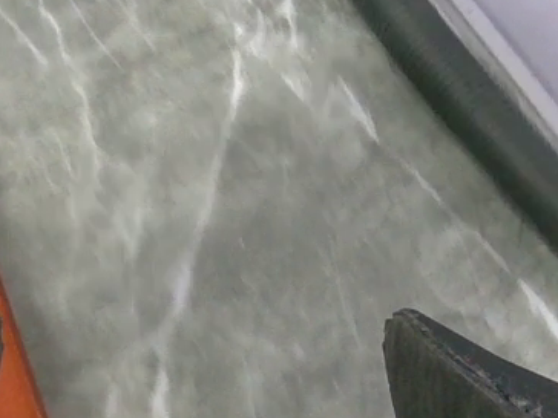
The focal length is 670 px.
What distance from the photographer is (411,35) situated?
0.917 feet

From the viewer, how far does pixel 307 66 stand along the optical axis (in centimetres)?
29.2

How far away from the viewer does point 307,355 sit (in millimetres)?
232

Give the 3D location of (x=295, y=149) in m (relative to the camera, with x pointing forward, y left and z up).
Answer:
(0.272, -0.006, 0.024)

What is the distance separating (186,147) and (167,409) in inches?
4.07

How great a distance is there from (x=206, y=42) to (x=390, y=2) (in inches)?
3.11

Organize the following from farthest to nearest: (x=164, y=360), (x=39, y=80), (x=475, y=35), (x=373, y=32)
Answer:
(x=475, y=35)
(x=373, y=32)
(x=39, y=80)
(x=164, y=360)

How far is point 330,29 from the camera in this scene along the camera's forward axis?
30.4cm

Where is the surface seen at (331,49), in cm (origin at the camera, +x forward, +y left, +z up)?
(29.9, -2.2, 7.0)

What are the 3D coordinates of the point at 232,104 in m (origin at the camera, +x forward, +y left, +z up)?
(0.278, 0.020, 0.043)

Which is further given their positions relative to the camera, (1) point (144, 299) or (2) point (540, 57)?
(2) point (540, 57)

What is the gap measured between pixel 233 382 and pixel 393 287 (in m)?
0.069

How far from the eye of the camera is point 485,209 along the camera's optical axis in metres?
0.271

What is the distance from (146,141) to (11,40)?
78mm

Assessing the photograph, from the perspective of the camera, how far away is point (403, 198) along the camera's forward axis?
0.879ft

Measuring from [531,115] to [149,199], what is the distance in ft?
0.587

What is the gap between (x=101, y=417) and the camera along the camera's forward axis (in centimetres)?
21.1

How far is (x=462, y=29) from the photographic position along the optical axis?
33.0cm

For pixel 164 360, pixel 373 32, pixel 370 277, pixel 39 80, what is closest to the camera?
pixel 164 360

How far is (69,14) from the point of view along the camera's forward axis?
0.947 ft

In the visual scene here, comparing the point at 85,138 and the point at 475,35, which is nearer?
the point at 85,138

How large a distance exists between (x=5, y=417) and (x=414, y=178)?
176mm
